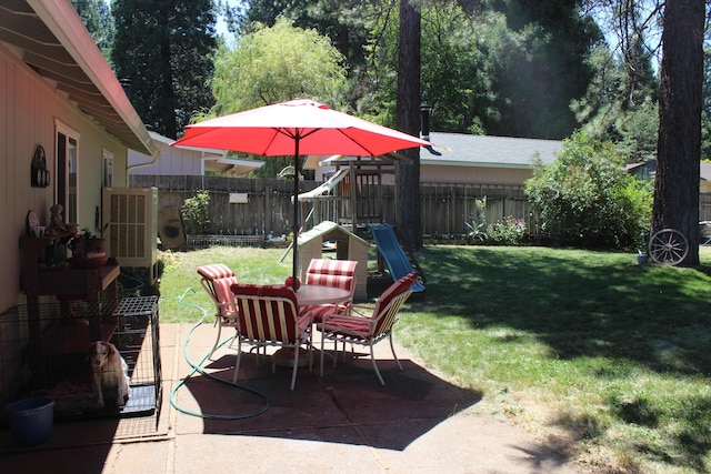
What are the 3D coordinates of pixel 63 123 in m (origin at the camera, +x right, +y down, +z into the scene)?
(-2.97, -1.16, 6.04)

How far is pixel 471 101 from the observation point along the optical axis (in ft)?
108

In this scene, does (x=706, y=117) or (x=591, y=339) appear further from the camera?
(x=706, y=117)

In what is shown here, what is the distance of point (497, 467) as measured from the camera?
353 centimetres

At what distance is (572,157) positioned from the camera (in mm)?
16016

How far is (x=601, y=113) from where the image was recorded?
13852mm

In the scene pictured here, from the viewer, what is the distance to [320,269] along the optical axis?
657 centimetres

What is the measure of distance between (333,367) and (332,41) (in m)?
33.1

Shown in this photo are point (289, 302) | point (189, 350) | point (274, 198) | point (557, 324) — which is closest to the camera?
point (289, 302)

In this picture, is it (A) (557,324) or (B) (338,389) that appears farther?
(A) (557,324)

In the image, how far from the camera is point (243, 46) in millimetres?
25281

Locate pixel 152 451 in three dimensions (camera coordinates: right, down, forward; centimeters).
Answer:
(-124, 131, 362)

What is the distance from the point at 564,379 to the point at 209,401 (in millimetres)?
2965

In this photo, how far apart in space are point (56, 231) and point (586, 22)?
27.4 meters

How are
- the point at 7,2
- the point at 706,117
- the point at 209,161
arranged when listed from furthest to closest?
the point at 706,117, the point at 209,161, the point at 7,2

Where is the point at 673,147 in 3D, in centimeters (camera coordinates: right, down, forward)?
(524, -148, 975)

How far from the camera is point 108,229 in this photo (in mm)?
8742

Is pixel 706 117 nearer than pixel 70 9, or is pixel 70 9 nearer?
pixel 70 9

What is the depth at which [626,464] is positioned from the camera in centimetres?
352

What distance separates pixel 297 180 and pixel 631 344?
12.5ft

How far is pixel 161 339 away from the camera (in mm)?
6461

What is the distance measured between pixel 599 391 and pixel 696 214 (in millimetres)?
6498

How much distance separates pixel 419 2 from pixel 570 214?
7390mm
